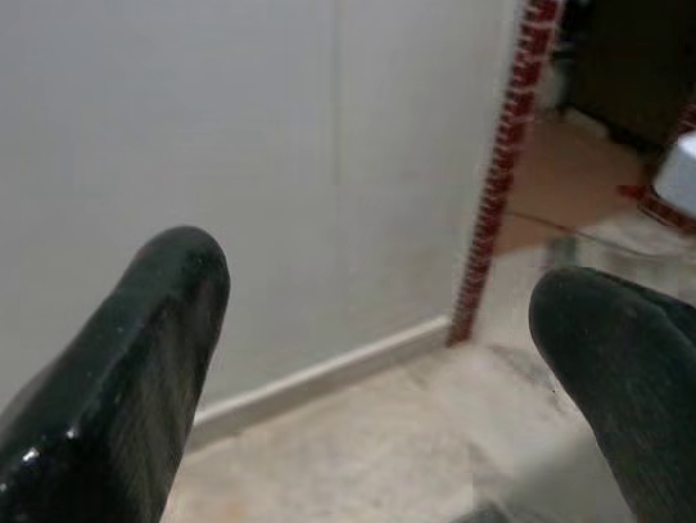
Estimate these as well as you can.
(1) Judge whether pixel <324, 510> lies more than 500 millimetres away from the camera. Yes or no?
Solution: Yes
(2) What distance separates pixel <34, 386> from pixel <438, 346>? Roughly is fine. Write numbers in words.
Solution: One thousand forty-six millimetres
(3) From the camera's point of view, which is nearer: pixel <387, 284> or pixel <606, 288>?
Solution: Pixel <606, 288>
